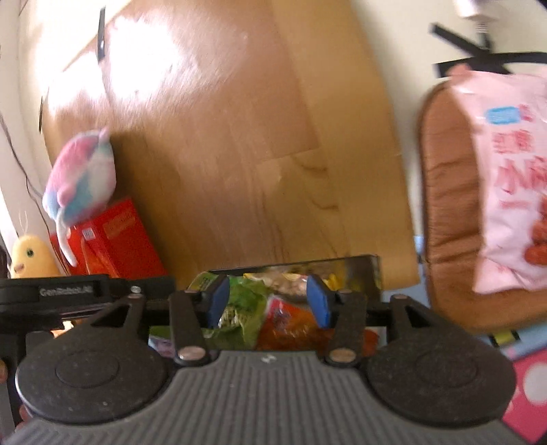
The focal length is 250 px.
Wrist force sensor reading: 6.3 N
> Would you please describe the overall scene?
A dark gripper extends across the lower part of the view, in front of a black container holding green and orange-red items. A large brown panel leans against a pale wall behind it. Various other objects stand to either side, including a pastel plush toy on the left and a pink patterned item on the right.
> Give me the range from the camera to the point @ (444, 205). Measure in centimetres. Roughly is fine.
25
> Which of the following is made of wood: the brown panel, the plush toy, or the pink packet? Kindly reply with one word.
Panel
> Give me the depth of the orange-red packet @ (294, 325). Measure in centimetres. Roughly is fine.
17
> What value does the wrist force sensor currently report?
6.3 N
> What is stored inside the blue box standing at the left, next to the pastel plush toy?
The box there is red, and its contents are not visible.
